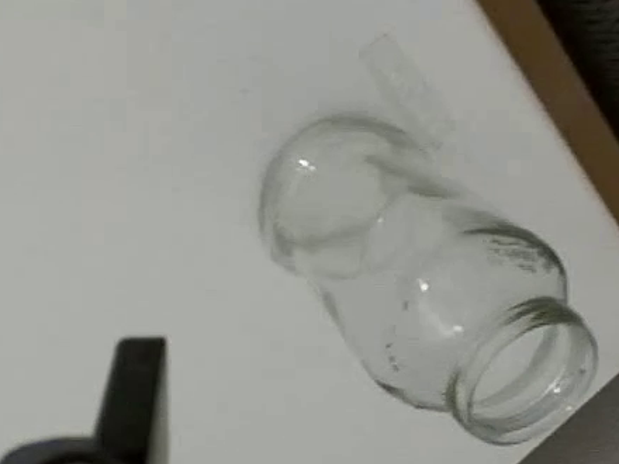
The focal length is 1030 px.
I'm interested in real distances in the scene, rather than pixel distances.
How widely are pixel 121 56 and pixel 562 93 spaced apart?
0.28m

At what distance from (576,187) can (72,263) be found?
29.4 cm

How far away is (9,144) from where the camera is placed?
0.44 m

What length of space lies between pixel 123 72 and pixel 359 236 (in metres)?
0.12

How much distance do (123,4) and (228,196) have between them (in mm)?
109

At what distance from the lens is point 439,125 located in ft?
1.75

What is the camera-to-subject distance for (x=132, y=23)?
43.7 centimetres

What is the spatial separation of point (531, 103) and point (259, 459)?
250mm

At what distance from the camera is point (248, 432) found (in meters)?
0.58

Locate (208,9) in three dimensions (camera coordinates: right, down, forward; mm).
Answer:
(-44, -97, 449)

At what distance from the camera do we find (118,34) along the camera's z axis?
1.433 ft

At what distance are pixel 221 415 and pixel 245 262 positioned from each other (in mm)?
97

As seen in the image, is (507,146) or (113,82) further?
(507,146)

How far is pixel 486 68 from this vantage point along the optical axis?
0.53 meters

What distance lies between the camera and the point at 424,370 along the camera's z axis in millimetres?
400

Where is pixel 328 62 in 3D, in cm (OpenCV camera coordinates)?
(0.8, -8.0, 48.8)

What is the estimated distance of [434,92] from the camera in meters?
0.52

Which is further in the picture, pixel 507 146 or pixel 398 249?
pixel 507 146

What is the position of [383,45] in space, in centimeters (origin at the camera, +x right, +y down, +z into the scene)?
(3.5, -8.9, 49.7)

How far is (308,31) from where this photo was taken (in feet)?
1.56
